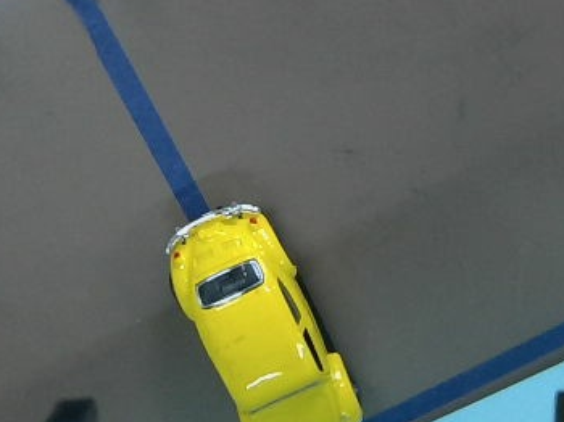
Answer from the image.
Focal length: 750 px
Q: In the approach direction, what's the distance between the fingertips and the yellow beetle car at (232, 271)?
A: 121 mm
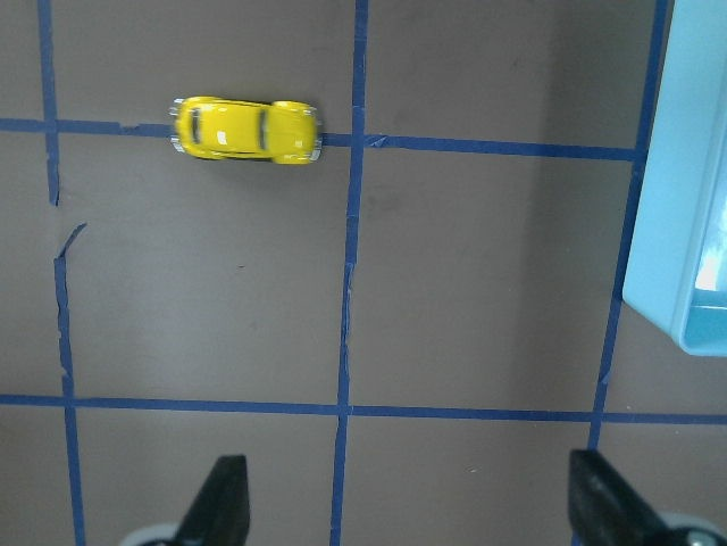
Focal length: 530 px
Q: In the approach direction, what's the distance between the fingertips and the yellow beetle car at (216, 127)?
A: 254 mm
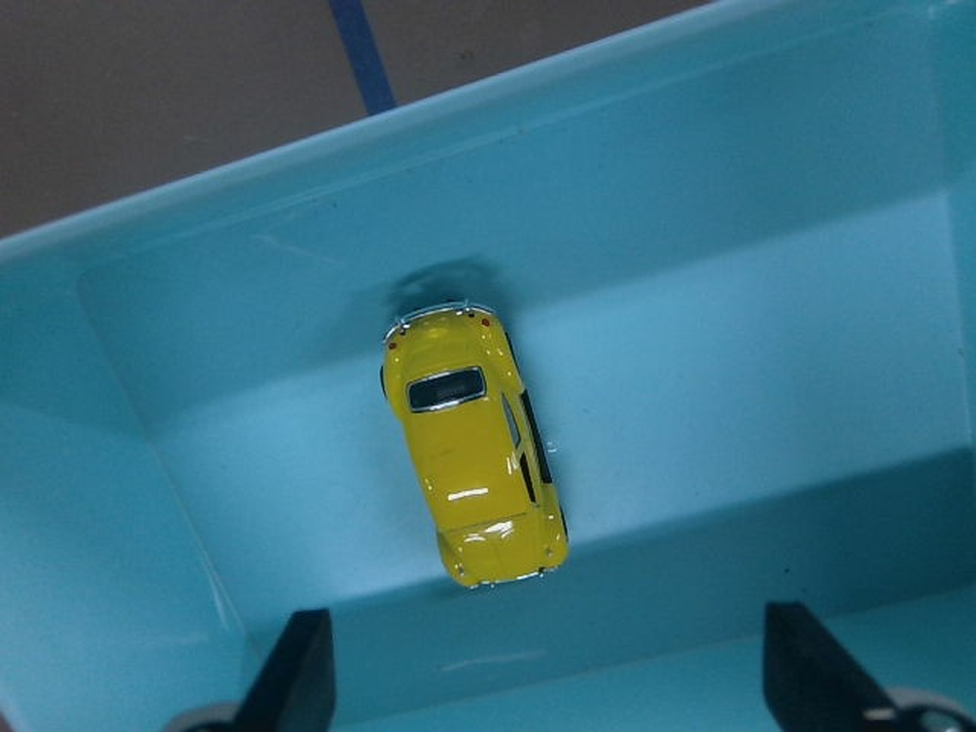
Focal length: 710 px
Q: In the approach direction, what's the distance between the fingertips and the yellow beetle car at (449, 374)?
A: 74 mm
